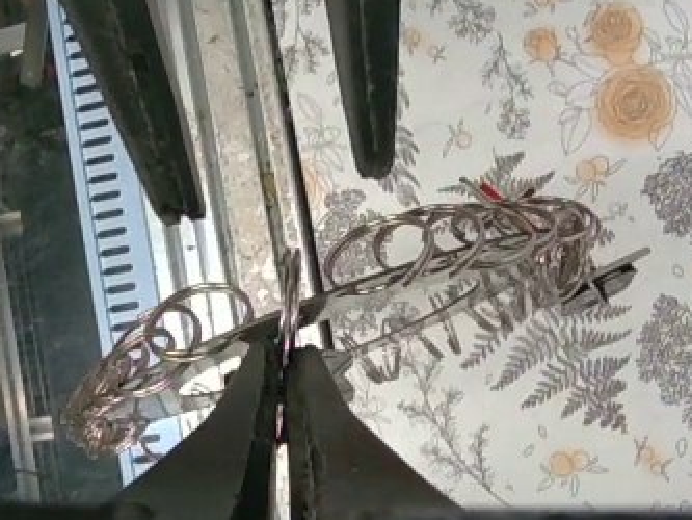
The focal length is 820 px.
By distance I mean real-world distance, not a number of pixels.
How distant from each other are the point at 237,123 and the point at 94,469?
0.710ft

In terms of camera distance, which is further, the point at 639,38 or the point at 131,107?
the point at 639,38

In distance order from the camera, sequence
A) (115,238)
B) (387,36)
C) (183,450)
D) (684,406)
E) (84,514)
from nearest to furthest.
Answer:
(84,514) < (183,450) < (387,36) < (684,406) < (115,238)

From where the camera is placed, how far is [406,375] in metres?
0.448

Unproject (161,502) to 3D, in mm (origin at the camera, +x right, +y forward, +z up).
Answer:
(-17, 75, -23)

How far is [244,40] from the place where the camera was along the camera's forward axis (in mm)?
463

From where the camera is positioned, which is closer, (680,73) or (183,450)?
(183,450)

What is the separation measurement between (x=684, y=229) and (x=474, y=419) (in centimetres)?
14.7

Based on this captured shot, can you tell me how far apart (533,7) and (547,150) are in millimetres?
79

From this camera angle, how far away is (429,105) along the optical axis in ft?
1.476

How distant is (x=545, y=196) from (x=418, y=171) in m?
0.068

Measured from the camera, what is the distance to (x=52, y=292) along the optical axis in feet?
1.544

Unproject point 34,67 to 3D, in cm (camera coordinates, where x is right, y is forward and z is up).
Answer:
(-18.8, 47.6, 11.6)

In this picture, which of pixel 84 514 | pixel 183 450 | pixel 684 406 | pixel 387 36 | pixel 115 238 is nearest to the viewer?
pixel 84 514

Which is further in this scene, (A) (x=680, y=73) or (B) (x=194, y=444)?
(A) (x=680, y=73)

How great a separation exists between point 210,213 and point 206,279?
1.50 inches

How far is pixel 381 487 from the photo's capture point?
8.3 cm

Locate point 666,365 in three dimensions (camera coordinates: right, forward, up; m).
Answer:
(0.165, 0.433, -0.054)

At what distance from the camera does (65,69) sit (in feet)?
1.555

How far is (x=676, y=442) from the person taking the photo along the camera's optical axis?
431 mm

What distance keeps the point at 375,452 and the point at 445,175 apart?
365 mm

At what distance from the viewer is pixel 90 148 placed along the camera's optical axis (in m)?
0.471

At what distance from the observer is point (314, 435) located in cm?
9.6
